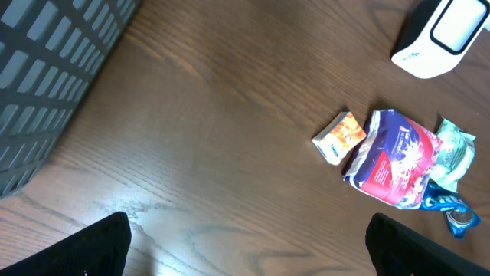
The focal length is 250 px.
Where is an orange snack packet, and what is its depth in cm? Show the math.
Pixel: (342, 134)
Endpoints: (322, 154), (356, 122)
Size in the image = √((356 - 322)² + (154 - 122)²) = 47 px
True size ≈ 7.3 cm
Depth = focal length · true size / size in the image = 250 · 7.3 / 47 = 38.8 cm
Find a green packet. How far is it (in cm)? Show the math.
Pixel: (456, 154)
Endpoints: (437, 184), (461, 130)
Size in the image = √((461 - 437)² + (184 - 130)²) = 59 px
True size ≈ 10.5 cm
Depth = focal length · true size / size in the image = 250 · 10.5 / 59 = 44.5 cm
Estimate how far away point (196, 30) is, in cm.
36.2
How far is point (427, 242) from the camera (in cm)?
6.9
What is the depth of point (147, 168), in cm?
35.2
